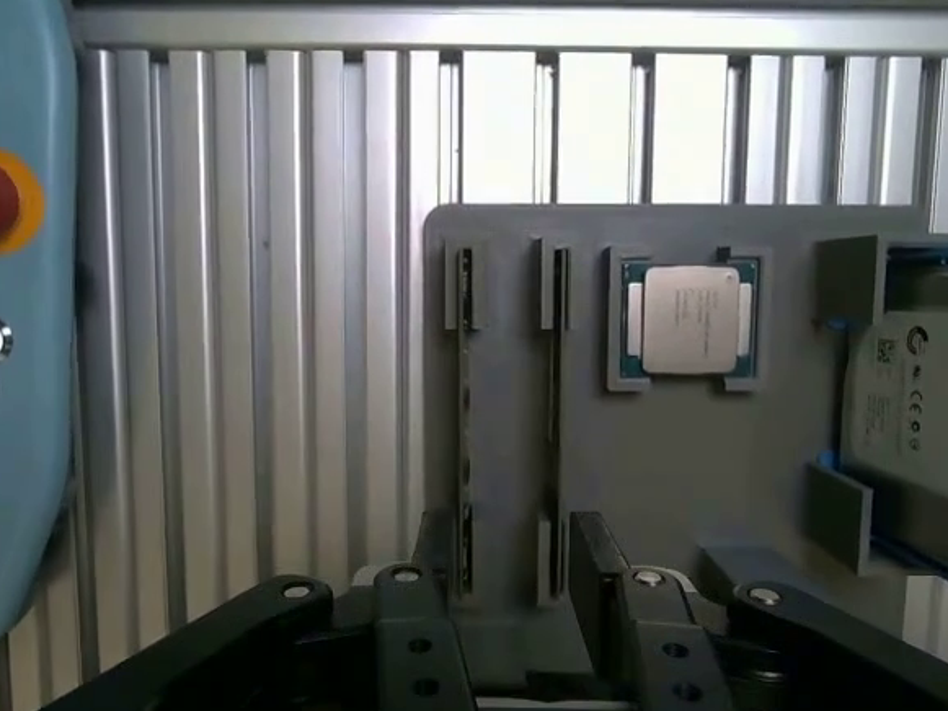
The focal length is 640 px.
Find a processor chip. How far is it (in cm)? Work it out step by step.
Position in the image: (692, 302)
Endpoints: (690, 374), (693, 267)
Apparent span = √((693 − 690)² + (374 − 267)²) = 107 px
Physical span ≈ 4.2 cm
Distance from the camera = focal length × physical span / apparent span = 640 × 4.2 / 107 = 25.1 cm
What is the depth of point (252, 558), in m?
0.279
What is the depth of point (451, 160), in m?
0.268
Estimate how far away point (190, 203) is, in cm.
26.8
